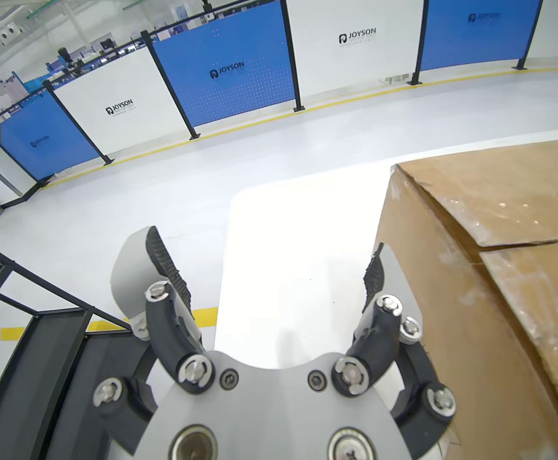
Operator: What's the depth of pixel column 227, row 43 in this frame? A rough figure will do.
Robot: about 208 cm
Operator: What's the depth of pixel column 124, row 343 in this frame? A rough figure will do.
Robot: about 101 cm
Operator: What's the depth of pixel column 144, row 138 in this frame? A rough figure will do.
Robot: about 275 cm
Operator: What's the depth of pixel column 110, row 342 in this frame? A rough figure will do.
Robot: about 102 cm
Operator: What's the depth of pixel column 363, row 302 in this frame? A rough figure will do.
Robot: about 28 cm
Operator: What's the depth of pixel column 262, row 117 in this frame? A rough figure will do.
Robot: about 266 cm
